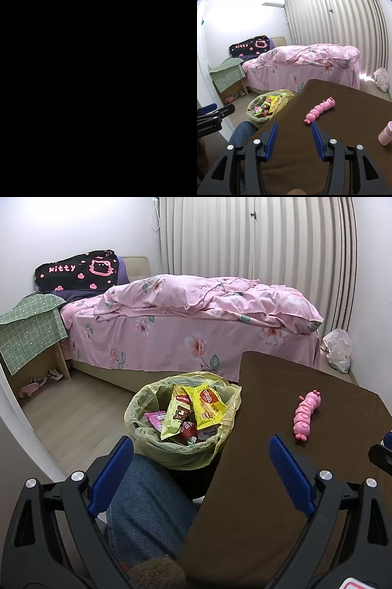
| the pink bed at column 190, row 323 z-depth | 0.722 m |
| distance camera to the brown worktop at column 338, row 414 | 0.341 m |
| distance camera to the spot at column 255, row 457 | 0.254 m |
| the yellow-green bag at column 157, row 444 depth | 0.293 m |
| the denim-clad knee at column 147, row 505 vs the spot at column 251, row 258 farther | The spot at column 251, row 258 |
